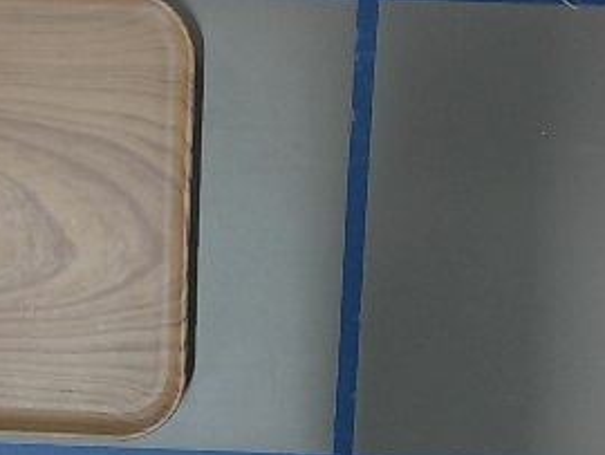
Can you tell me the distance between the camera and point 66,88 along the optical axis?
1.622 feet

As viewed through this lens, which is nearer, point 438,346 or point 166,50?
point 166,50

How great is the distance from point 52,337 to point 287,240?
0.128 meters

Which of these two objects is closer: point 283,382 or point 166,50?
point 166,50

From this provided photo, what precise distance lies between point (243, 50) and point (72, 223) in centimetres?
11.9

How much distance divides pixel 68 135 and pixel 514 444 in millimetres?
273

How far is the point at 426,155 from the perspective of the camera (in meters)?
0.509

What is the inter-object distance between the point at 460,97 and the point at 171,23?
143 mm

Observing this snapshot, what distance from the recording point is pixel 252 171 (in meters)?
0.507

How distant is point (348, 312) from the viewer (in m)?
0.522

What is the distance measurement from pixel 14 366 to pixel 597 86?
31.8 cm

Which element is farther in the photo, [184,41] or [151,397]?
[151,397]

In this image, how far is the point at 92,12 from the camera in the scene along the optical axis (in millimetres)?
488

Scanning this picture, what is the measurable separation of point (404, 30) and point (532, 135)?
0.264ft

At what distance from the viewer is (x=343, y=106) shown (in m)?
0.503

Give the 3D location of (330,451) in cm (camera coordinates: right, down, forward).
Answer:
(1.4, 11.5, 53.6)

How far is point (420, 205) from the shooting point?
513 millimetres

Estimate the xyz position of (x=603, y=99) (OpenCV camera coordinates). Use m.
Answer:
(0.144, -0.061, 0.507)

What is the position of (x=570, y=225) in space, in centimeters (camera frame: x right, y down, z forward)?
(13.1, -0.1, 51.8)

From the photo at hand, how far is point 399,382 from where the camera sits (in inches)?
20.86

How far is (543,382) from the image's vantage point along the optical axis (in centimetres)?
53.3
